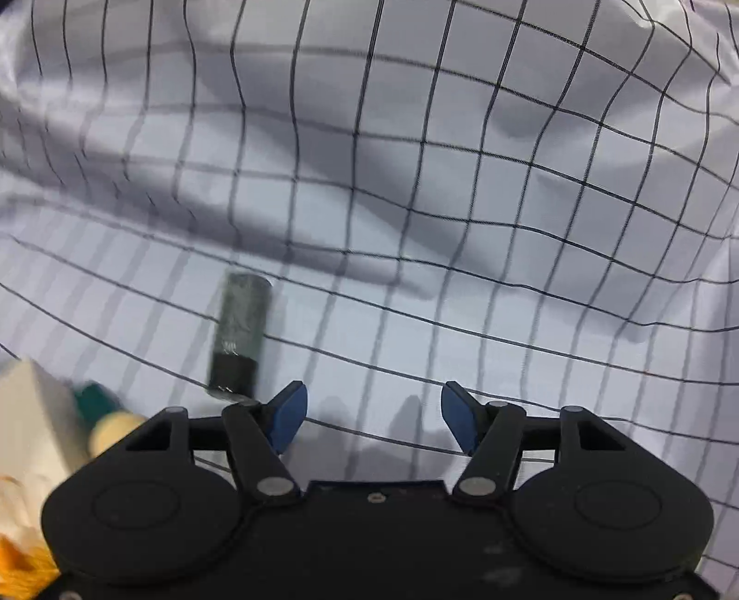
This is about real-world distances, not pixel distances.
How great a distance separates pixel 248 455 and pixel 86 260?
0.188 meters

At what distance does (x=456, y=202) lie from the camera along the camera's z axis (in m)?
0.140

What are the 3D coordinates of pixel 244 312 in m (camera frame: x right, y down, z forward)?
(-0.069, 0.004, 0.167)

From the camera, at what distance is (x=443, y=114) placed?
11.2 centimetres

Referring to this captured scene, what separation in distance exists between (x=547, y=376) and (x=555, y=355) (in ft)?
0.045

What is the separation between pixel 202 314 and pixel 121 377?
5.9 cm

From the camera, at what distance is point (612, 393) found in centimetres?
18.3

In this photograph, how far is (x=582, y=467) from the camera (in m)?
0.054

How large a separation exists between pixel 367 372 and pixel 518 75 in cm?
15.4

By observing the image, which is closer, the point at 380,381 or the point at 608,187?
the point at 608,187

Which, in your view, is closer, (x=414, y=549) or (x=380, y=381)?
(x=414, y=549)

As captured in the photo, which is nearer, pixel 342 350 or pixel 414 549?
pixel 414 549

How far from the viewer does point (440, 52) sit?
0.094 meters

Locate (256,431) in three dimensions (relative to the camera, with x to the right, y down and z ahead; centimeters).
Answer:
(-2.8, 2.9, 7.2)

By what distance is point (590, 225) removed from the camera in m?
0.140

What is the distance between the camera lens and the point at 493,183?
133 millimetres

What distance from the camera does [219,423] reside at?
0.255ft
